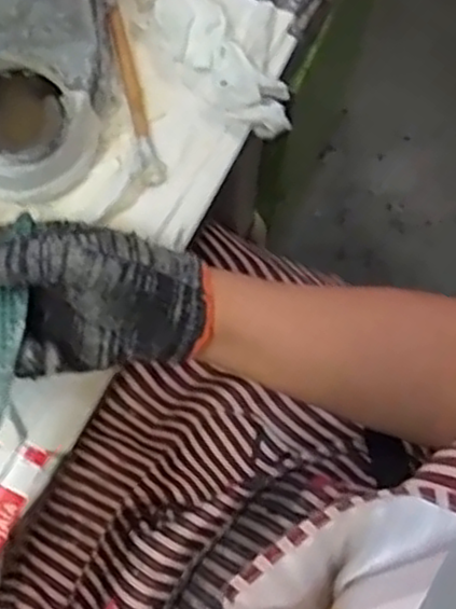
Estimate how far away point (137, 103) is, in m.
0.499
